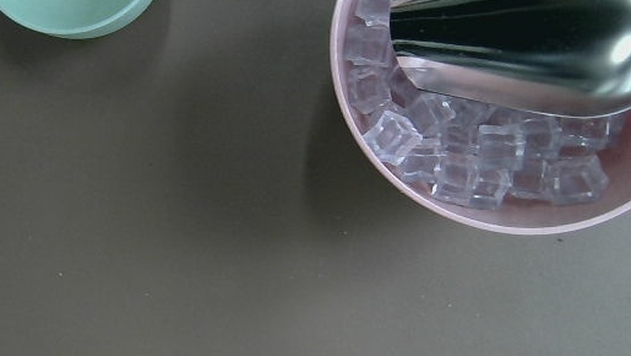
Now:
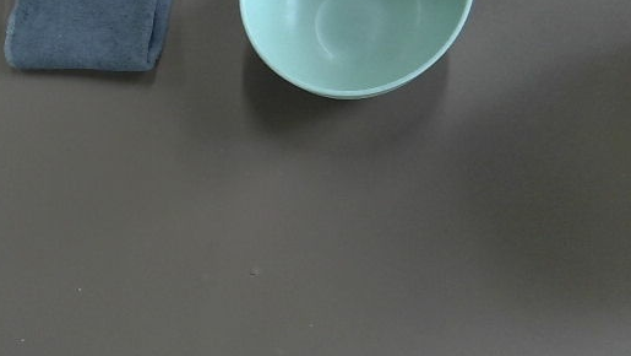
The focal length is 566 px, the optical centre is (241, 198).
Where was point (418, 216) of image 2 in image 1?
[131, 148]
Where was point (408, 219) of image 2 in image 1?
[123, 149]
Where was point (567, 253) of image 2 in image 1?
[243, 187]
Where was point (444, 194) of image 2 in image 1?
[153, 131]
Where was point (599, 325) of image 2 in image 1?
[259, 247]
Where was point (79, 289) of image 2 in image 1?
out of view
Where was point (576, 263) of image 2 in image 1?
[248, 195]
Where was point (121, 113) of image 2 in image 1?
out of view
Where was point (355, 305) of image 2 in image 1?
[72, 221]
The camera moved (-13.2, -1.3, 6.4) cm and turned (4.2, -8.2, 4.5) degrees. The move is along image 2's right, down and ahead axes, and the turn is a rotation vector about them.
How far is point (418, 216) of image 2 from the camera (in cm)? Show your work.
Same point in image 1: (131, 148)
Lens distortion: small
Without the rotation = (131, 148) rotated by (-4.2, 8.2, -4.5) degrees = (212, 196)
Disparity in x = 212 - 418 = -206 px
Pixels from centre = 212 - 241 = -29 px
Depth = (focal length · move right - pixels from centre · move ahead) / disparity = (566 · (-13.2) - (-29) · 6.4) / (-206) = (-7471.2 - (-185.6)) / (-206) = -7285.6 / (-206) = 35.4 cm
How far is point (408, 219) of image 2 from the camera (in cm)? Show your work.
Same point in image 1: (123, 149)
Lens distortion: small
Without the rotation = (123, 149) rotated by (-4.2, 8.2, -4.5) degrees = (204, 197)
Disparity in x = 204 - 408 = -204 px
Pixels from centre = 204 - 241 = -37 px
Depth = (focal length · move right - pixels from centre · move ahead) / disparity = (566 · (-13.2) - (-37) · 6.4) / (-204) = (-7471.2 - (-236.8)) / (-204) = -7234.4 / (-204) = 35.5 cm
